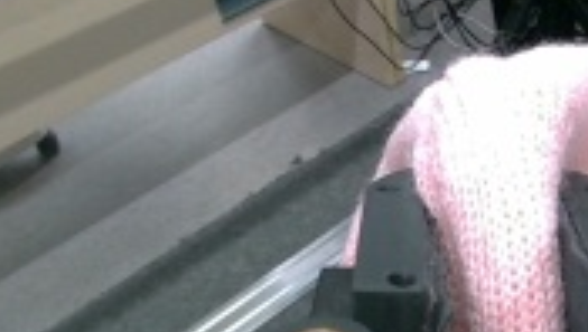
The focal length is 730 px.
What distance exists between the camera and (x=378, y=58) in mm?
1745

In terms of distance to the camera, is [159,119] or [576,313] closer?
[576,313]

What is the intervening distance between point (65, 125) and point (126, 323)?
72.4 cm

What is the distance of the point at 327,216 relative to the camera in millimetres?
1461

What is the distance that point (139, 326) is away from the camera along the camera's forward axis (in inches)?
53.56

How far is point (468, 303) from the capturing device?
0.287 ft

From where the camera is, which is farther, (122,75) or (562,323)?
(122,75)

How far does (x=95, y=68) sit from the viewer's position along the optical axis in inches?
53.19

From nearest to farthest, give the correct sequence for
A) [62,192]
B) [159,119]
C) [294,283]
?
[294,283] → [62,192] → [159,119]

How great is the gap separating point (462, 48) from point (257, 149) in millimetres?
571

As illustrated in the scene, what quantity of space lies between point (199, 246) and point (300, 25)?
0.736 meters

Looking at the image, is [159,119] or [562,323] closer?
[562,323]

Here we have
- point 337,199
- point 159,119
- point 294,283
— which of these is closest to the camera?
point 294,283

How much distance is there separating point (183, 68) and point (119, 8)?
0.696m

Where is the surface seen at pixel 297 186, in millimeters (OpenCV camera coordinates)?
(13, 43, 1553)

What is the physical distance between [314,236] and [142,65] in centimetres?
44.8

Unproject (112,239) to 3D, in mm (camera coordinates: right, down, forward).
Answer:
(-360, 152, 1558)

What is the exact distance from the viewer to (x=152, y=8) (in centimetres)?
135.8

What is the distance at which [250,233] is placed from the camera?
147.9 centimetres

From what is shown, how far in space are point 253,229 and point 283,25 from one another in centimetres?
74.9

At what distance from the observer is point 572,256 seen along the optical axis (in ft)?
0.268

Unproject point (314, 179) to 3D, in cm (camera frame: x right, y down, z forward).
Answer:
(4.8, 2.9, 155.9)

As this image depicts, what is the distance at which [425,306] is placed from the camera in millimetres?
76
